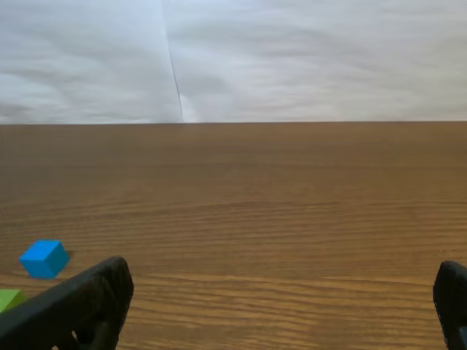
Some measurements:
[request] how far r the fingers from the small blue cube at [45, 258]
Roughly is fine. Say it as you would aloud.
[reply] Twelve inches.
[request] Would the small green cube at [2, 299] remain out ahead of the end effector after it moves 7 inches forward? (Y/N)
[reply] N.
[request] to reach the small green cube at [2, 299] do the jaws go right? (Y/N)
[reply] N.
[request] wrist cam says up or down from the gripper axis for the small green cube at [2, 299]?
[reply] Down.
